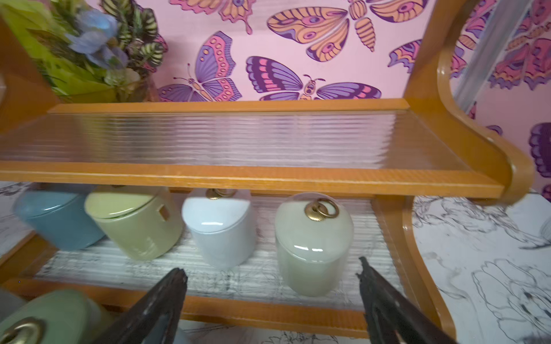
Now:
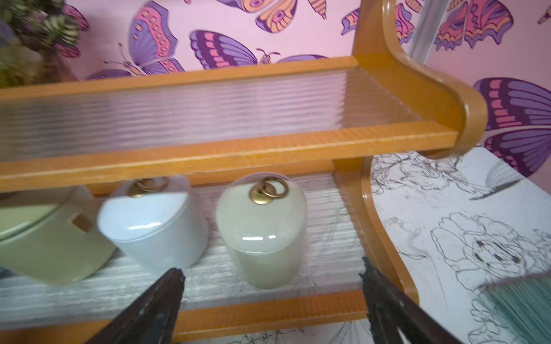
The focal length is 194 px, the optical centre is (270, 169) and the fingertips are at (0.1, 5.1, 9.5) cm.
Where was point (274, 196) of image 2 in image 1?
[327, 215]
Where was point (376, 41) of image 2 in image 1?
[429, 91]
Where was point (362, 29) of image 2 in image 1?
[416, 78]
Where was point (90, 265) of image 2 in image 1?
[161, 247]
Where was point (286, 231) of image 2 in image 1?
[333, 248]
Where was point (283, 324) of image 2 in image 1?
[320, 329]
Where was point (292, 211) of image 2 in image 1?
[341, 231]
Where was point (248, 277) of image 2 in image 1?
[291, 282]
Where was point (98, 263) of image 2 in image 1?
[167, 247]
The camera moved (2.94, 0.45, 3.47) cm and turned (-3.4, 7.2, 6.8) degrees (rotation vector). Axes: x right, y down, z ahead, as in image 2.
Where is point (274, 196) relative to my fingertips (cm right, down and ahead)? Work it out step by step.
Match in image 1: (327, 215)
Lens distortion: small
Corrected for the turn = (327, 215) rotated by (3.4, -7.2, -6.8) degrees = (305, 197)
Disparity in x = 305 - 274 = 31 px
Pixels from centre = 305 - 270 = 35 px
Depth = (focal length * move right - pixels from centre * move ahead) / disparity = (194 * 2.94 - 35 * 3.47) / 31 = (570.36 - 121.45) / 31 = 448.91 / 31 = 14.5 cm
Right of the camera = (x - centre x) * depth / focal length = (274 - 270) * 14.5 / 194 = 0.3 cm
Down from the camera = (y - centre y) * depth / focal length = (196 - 169) * 14.5 / 194 = 2.0 cm
From the fingertips = (right, down, depth) - fingertips = (0.3, 2.0, 14.5) - (0.1, 5.1, 9.5) = (0.2, -3.1, 5.0) cm
Between the fingers? no
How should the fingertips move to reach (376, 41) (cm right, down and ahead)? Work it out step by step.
Match in image 1: (429, 91)
Lens distortion: small, but non-square pixels can throw off triangulation
Estimated depth ≈ 16.6 cm
Right of the camera ≈ 9.1 cm
Down from the camera ≈ -10.2 cm
From the fingertips = (right, down, depth) - fingertips = (9.1, -10.2, 16.6) - (0.1, 5.1, 9.5) = (9.0, -15.3, 7.1) cm
Between the fingers? no
